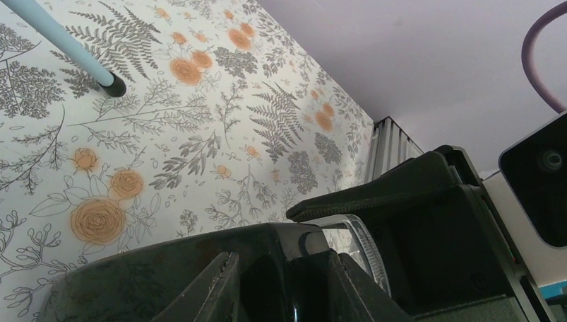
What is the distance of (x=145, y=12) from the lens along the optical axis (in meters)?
0.386

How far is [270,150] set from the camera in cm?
41.5

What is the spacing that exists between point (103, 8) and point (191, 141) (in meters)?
0.187

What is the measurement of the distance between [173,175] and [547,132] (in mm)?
284

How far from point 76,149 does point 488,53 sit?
68.3cm

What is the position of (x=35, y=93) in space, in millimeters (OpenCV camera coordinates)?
(-214, -58, 257)

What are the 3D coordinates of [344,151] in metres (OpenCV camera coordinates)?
(0.105, -0.016, 0.533)

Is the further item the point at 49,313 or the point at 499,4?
the point at 499,4

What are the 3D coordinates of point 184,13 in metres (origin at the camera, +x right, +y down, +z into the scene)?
(-0.143, -0.212, 0.434)

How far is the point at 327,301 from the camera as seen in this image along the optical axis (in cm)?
9.1

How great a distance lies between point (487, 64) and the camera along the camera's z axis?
23.35 inches

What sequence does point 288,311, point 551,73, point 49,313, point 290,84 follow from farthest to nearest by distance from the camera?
point 551,73 > point 290,84 > point 49,313 > point 288,311

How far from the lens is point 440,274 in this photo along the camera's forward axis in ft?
0.497

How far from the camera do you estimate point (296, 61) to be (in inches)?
22.77

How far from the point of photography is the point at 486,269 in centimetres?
13.3

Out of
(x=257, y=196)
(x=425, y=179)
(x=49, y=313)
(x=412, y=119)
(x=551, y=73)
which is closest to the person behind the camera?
(x=425, y=179)

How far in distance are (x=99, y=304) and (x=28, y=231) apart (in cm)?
11.2

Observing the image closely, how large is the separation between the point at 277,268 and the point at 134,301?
0.082 meters

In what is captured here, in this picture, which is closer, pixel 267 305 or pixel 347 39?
pixel 267 305

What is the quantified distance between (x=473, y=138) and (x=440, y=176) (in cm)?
66.1

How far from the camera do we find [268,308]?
90 mm

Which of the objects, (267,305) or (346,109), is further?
(346,109)

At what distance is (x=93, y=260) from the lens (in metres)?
0.229
